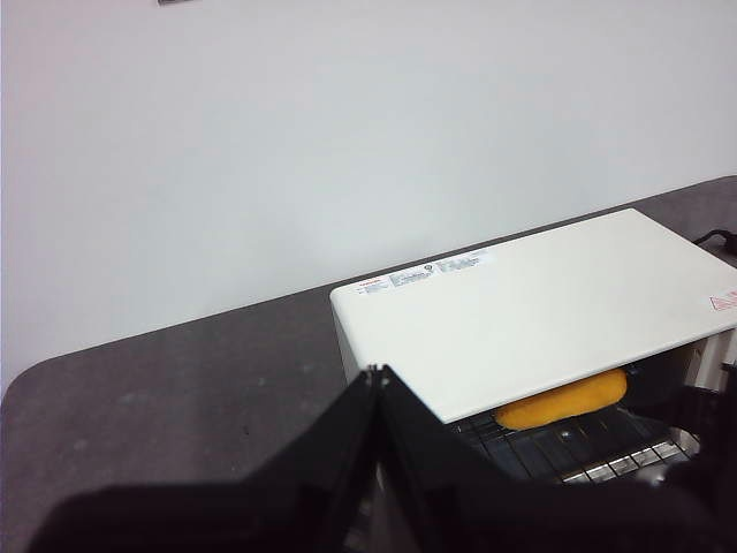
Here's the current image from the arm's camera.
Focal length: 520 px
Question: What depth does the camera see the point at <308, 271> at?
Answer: 89.8 centimetres.

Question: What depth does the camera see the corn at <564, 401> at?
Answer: 40.7 centimetres.

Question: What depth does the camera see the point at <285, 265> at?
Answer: 87.9 centimetres.

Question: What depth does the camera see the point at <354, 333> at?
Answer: 47.2 centimetres.

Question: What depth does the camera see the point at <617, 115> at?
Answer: 90.8 centimetres.

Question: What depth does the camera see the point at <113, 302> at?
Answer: 81.8 centimetres.

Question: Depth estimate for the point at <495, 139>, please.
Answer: 86.7 centimetres.

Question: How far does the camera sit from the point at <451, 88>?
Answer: 80.1 centimetres.

